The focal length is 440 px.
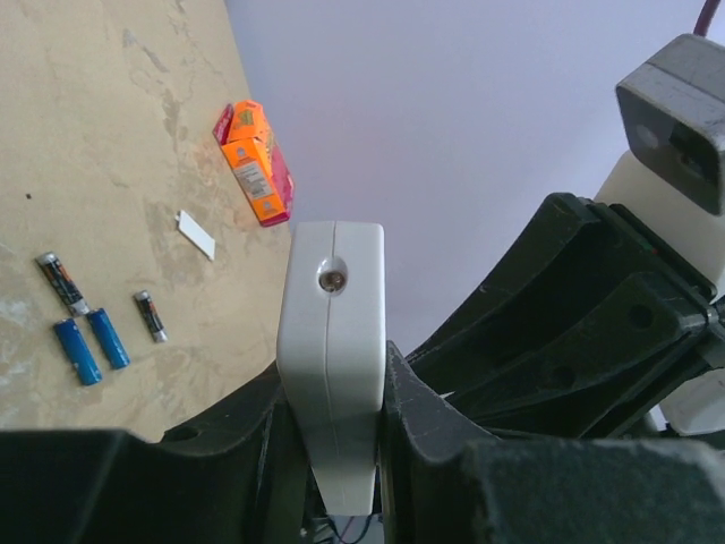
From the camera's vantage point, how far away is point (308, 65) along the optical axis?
752mm

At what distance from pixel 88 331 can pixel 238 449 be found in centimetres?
27.6

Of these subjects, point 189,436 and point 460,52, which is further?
point 460,52

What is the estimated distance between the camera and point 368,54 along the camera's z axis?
73.9cm

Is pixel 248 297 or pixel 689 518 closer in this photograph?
pixel 689 518

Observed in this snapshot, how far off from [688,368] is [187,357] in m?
0.36

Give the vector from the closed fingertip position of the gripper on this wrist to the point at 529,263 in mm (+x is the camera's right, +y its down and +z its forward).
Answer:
(70, -29, 24)

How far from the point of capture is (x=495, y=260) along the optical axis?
2.544ft

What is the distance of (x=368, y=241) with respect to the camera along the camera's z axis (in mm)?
90

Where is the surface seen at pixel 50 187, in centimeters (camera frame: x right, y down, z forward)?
(-20.5, -5.6, 27.9)

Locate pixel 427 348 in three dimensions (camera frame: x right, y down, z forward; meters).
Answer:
(0.024, 0.030, 0.182)

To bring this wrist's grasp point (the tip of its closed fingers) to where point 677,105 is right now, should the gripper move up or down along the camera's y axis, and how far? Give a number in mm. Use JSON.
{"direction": "up", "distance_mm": 71}

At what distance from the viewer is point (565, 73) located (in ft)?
2.33

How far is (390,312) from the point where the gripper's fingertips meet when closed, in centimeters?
66.9

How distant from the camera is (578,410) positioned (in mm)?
167

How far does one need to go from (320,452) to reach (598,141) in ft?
2.53

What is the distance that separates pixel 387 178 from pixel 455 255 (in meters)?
0.18

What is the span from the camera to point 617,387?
0.516 feet

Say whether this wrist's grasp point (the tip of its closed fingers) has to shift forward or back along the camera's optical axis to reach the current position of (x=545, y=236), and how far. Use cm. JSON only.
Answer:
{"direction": "forward", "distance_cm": 2.0}

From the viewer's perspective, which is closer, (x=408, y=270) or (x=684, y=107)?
(x=684, y=107)

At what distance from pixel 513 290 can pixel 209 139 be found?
1.520ft

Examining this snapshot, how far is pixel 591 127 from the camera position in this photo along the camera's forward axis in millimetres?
718

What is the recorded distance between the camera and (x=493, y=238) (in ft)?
2.53

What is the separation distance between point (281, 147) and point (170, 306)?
0.48 metres

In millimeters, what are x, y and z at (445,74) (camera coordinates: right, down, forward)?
(127, -336, 732)

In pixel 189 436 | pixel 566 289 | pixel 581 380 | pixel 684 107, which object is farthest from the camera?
pixel 566 289

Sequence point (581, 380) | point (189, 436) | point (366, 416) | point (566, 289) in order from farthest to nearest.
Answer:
point (566, 289)
point (581, 380)
point (366, 416)
point (189, 436)
